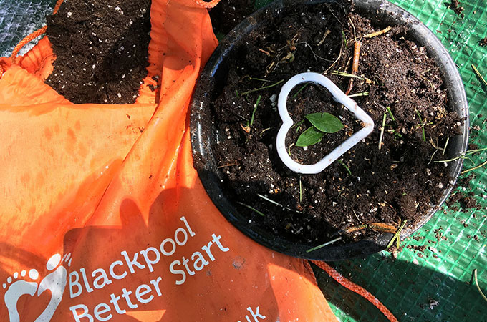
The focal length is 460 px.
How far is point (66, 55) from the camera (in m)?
0.442
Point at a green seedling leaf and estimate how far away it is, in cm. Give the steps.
Location: (325, 122)
Edge pixels: (304, 116), (342, 127)
Apparent size = √((342 - 304)² + (127 - 116)²) = 40 px
True size ≈ 3.0 cm
Depth = focal length · true size / apparent size = 460 · 3.0 / 40 = 34.5 cm
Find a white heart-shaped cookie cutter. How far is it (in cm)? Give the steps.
Location: (289, 123)
Edge pixels: (309, 173), (326, 77)
Apparent size = √((326 - 309)² + (173 - 77)²) = 97 px
True size ≈ 7.4 cm
Depth = focal length · true size / apparent size = 460 · 7.4 / 97 = 35.1 cm
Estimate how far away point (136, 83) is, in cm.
44.2
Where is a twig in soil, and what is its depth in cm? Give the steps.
Location: (371, 226)
Edge pixels: (338, 232), (396, 227)
Apparent size = √((396 - 338)² + (232 - 227)²) = 58 px
True size ≈ 4.6 cm
Depth = focal length · true size / apparent size = 460 · 4.6 / 58 = 36.5 cm
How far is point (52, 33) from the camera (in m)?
0.439
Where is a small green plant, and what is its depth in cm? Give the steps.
Location: (319, 128)
Edge pixels: (296, 144), (336, 116)
Apparent size = √((336 - 296)² + (144 - 116)²) = 49 px
True size ≈ 3.7 cm
Depth = focal length · true size / apparent size = 460 · 3.7 / 49 = 34.7 cm
